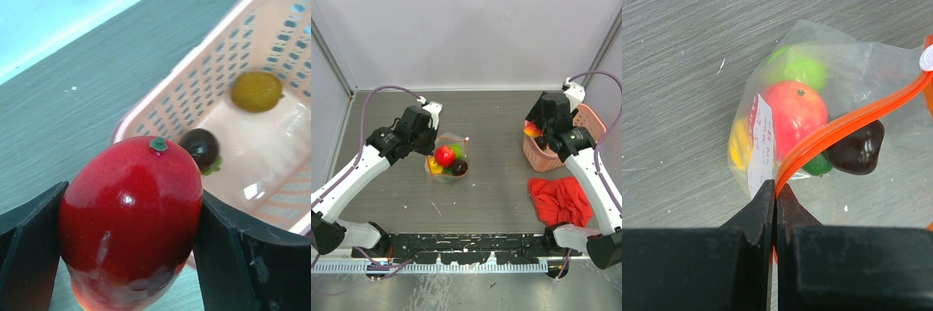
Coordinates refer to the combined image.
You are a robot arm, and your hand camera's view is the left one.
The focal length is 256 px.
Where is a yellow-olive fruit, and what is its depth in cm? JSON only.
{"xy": [256, 90], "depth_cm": 36.2}
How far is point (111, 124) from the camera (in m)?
0.471
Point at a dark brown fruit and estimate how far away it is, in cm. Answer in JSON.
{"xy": [199, 148], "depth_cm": 35.5}
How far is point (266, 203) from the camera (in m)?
0.353
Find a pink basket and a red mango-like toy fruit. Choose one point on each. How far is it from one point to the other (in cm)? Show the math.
Pink basket: pixel (264, 142), depth ~ 38.6 cm
Red mango-like toy fruit: pixel (131, 217), depth ~ 9.5 cm
Offset in the image plane ~ 21.0 cm
Depth offset = 38.6 - 9.5 = 29.1 cm
Distance = sqrt(offset in the image plane**2 + depth offset**2) = sqrt(21.0**2 + 29.1**2) = 35.9 cm
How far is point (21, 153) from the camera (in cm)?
51.6
